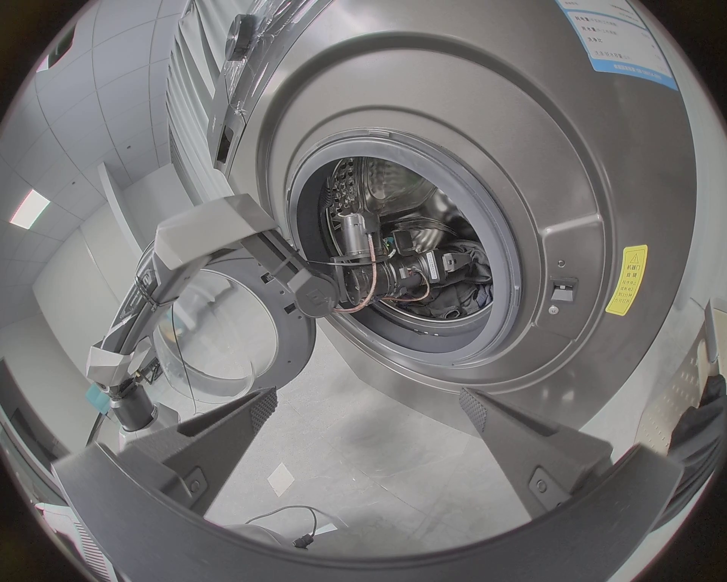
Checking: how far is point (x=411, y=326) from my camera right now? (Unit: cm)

36.2cm

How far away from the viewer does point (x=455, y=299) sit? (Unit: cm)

35.0cm

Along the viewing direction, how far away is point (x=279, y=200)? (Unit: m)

0.274m

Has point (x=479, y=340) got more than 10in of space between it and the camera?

no

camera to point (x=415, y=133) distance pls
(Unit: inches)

4.4in

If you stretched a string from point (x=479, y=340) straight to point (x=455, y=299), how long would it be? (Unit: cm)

16.7cm

